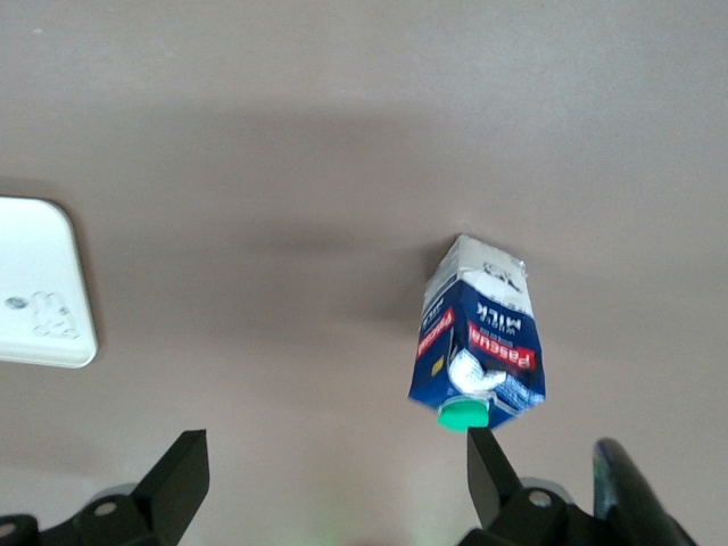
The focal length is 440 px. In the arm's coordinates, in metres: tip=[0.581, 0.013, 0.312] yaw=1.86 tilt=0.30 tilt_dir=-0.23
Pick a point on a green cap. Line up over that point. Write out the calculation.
Green cap: pixel (458, 415)
Spot straight below the gripper: (398, 222)
Error right in the image ≈ 0.055 m
Error up in the image ≈ -0.077 m
Image right, in the arm's axes = (cos(yaw), sin(yaw)) = (cos(1.86), sin(1.86)) = (-0.285, 0.958)
Image up, in the arm's axes = (-sin(yaw), cos(yaw)) = (-0.958, -0.285)
Move = error right × image right + error up × image up = 0.055 × (-0.285, 0.958) + (-0.077) × (-0.958, -0.285) = (0.058, 0.075) m
New position = tip + move = (0.581, 0.013) + (0.058, 0.075) = (0.639, 0.088) m
Length of the move = √(0.058² + 0.075²) = 0.095 m
Lined up before the move (within 0.02 m)? 0.095 ≥ 0.02, so no
